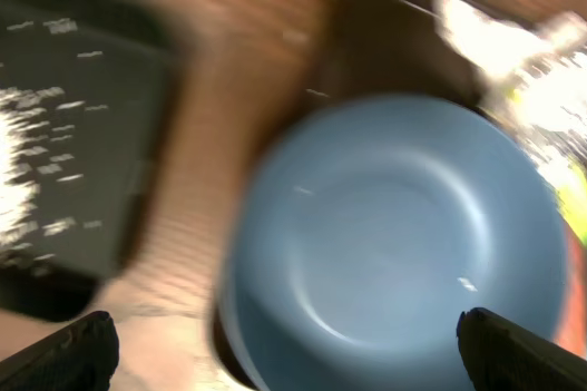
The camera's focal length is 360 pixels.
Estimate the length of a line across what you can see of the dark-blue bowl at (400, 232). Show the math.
Physical size ≈ 19.5 cm
Opposite edges: (232, 248), (565, 248)
Size in pixels = 565 - 232 = 333 px
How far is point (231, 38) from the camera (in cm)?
24.6
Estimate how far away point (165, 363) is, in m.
0.244
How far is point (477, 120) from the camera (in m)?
0.209
